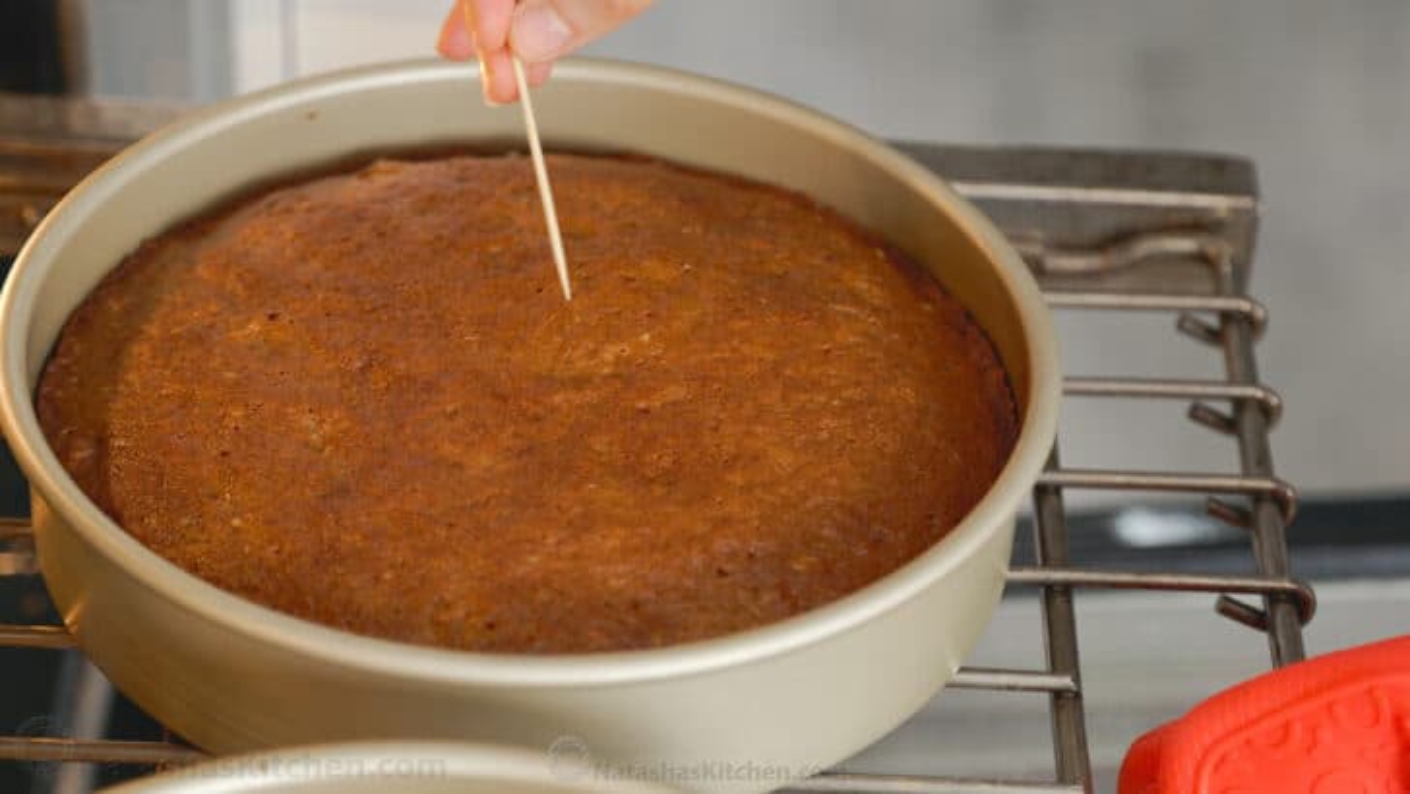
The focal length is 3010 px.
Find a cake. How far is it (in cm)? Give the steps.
Pixel: (525, 401)
Edge pixels: (37, 394), (1013, 417)
Size in the image = sqrt((1013 - 37)^2 + (417 - 394)^2) = 976 px
Real size ≈ 21.8 cm
Distance from the camera = focal length * real size / size in the image = 3010 * 21.8 / 976 = 67.2 cm
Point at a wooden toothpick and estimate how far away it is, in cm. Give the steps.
Pixel: (543, 181)
Edge pixels: (516, 57), (568, 299)
Size in the image = sqrt((568 - 516)^2 + (299 - 57)^2) = 248 px
Real size ≈ 5.6 cm
Distance from the camera = focal length * real size / size in the image = 3010 * 5.6 / 248 = 68.0 cm
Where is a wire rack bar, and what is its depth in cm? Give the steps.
Pixel: (1257, 465)
Edge pixels: (1226, 248), (1288, 663)
Size in the image = sqrt((1288 - 1226)^2 + (663 - 248)^2) = 420 px
Real size ≈ 9.9 cm
Distance from the camera = focal length * real size / size in the image = 3010 * 9.9 / 420 = 71.0 cm
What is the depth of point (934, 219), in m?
0.721
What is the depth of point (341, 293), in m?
0.699
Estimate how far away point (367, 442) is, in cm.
65.8
